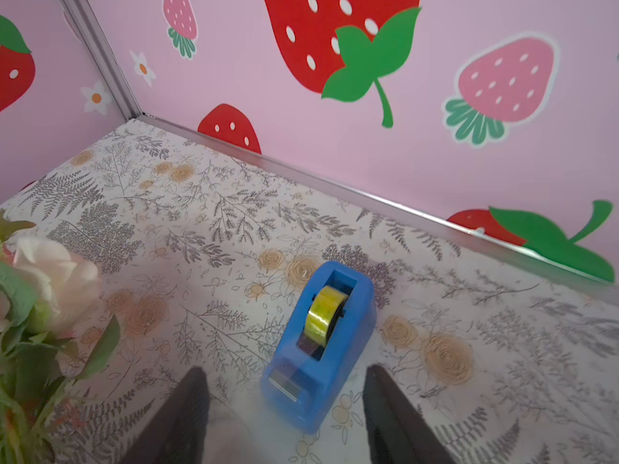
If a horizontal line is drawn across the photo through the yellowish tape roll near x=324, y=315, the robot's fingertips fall below it.
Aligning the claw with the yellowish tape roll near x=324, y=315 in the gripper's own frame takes 27 mm right and 91 mm down.
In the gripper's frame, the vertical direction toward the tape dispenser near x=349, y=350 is down.
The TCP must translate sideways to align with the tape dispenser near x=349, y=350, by 48 mm right.
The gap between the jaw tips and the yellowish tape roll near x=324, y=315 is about 153 mm.
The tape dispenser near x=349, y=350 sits 250 mm from the camera.
